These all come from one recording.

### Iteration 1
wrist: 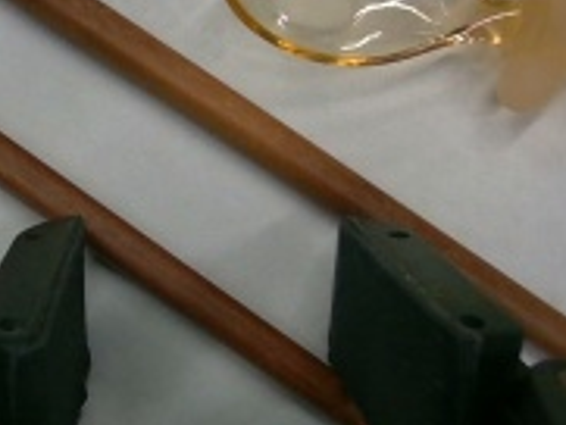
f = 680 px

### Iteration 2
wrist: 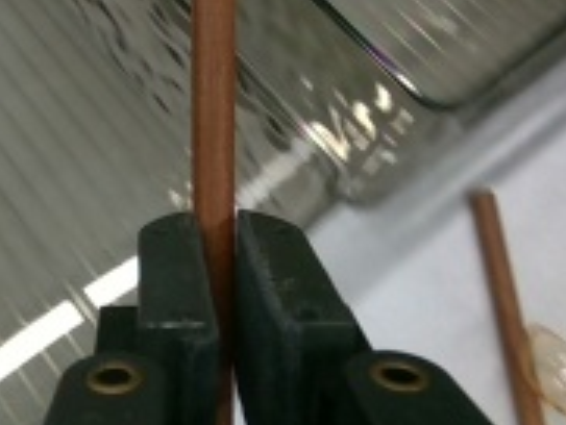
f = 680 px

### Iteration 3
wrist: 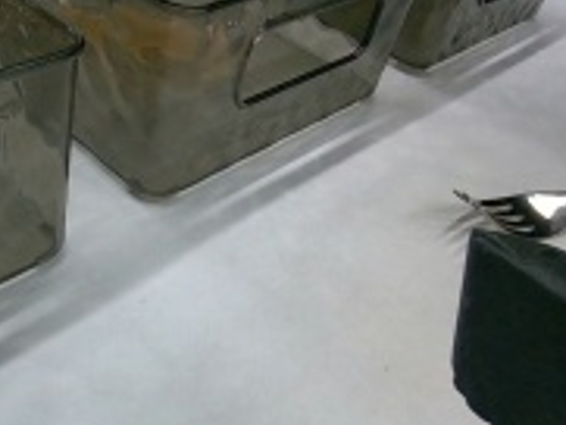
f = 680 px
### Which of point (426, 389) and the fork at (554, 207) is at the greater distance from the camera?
fork at (554, 207)

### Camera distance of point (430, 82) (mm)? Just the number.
368

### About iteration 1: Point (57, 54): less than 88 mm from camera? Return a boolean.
False

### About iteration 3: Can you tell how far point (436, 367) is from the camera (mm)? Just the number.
223

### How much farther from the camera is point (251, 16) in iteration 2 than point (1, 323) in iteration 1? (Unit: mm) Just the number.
177

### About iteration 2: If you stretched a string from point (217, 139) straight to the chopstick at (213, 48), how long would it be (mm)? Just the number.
13

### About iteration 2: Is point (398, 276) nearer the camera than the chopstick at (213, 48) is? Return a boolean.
False

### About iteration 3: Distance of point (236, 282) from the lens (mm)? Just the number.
227

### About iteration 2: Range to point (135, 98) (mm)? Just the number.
271

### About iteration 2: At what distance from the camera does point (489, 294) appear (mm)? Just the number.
268

